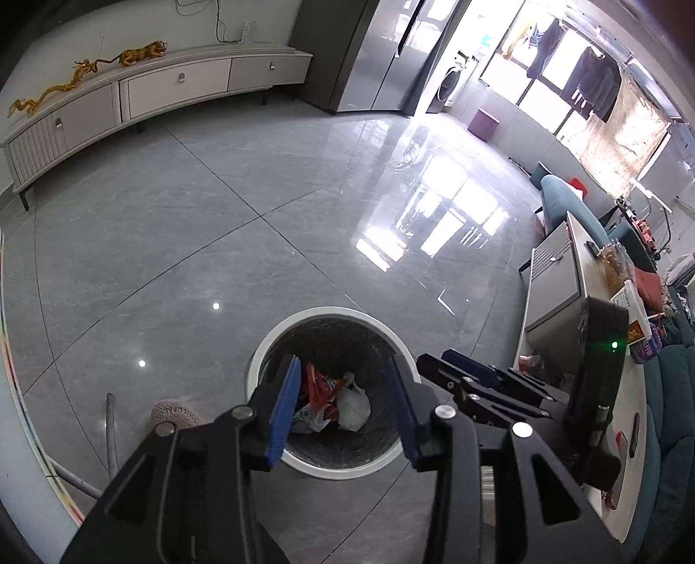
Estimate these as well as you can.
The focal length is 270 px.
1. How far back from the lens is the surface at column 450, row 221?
118.9 cm
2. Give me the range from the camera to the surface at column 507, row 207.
163.2 cm
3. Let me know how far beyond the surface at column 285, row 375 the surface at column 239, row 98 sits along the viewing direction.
124.5 cm
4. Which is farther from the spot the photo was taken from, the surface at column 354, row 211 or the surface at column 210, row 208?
the surface at column 354, row 211
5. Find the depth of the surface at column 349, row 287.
78.5 cm
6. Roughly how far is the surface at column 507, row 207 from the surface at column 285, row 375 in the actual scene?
207.2 cm
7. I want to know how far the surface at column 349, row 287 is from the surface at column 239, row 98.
158.9 cm
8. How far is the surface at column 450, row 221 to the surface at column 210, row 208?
104.4 cm
